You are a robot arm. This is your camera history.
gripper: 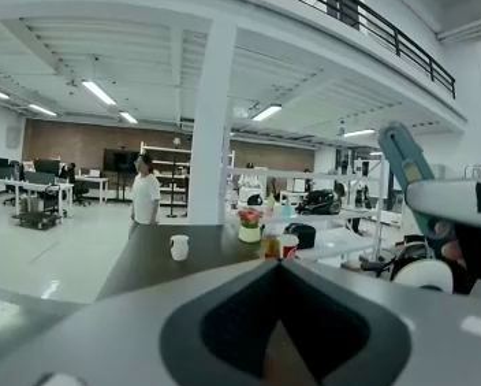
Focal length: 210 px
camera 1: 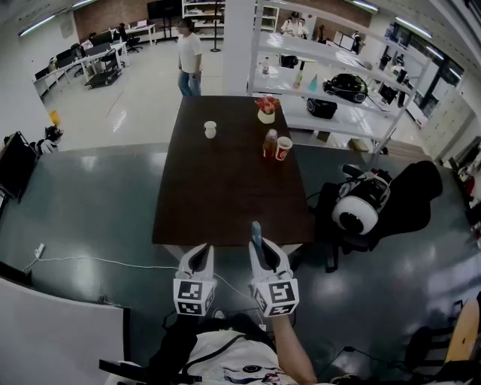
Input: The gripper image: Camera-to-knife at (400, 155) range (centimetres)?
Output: 13 cm
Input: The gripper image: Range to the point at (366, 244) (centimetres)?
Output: 218 cm
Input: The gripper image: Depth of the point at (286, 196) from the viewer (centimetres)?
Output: 629 cm
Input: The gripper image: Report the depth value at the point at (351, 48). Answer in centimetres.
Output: 163 cm
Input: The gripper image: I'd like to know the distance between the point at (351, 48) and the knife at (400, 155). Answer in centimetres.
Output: 233 cm
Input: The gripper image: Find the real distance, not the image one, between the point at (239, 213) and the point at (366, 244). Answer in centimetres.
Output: 191 cm
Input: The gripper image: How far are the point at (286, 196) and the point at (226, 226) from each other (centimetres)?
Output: 511 cm
